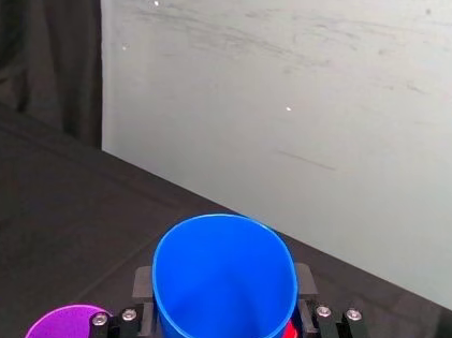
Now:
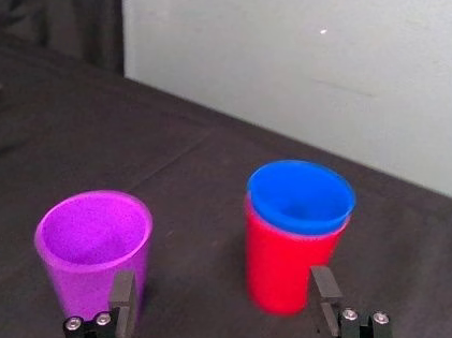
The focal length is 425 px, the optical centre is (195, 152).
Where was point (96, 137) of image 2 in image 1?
[73, 220]
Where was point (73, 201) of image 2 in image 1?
[53, 314]
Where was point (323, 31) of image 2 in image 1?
[289, 109]
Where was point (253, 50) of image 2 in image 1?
[225, 120]
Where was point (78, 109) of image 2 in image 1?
[57, 188]
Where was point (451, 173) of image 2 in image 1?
[404, 243]
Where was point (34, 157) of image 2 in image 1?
[14, 241]
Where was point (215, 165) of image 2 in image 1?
hidden
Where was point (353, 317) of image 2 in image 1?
on the gripper
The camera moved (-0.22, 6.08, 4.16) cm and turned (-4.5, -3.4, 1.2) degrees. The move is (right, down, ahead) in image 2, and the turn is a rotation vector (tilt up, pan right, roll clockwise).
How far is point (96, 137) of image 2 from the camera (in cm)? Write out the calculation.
Match in image 1: (73, 220)
Lens distortion: small
Corrected for the turn = (73, 220) rotated by (4.5, 3.4, -1.2) degrees = (102, 188)
Disparity in y = 188 - 137 = 51 px
Pixels from centre = 188 - 152 = 36 px
Depth = (focal length * move down - pixels from centre * move ahead) / disparity = (425 * 6.08 - 36 * 4.16) / 51 = (2584 - 149.76) / 51 = 2434.24 / 51 = 47.7 cm
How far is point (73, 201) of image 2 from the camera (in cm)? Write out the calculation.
Match in image 1: (53, 314)
Lens distortion: small
Corrected for the turn = (53, 314) rotated by (4.5, 3.4, -1.2) degrees = (87, 277)
Disparity in y = 277 - 201 = 76 px
Pixels from centre = 277 - 152 = 125 px
Depth = (focal length * move down - pixels from centre * move ahead) / disparity = (425 * 6.08 - 125 * 4.16) / 76 = (2584 - 520) / 76 = 2064 / 76 = 27.2 cm
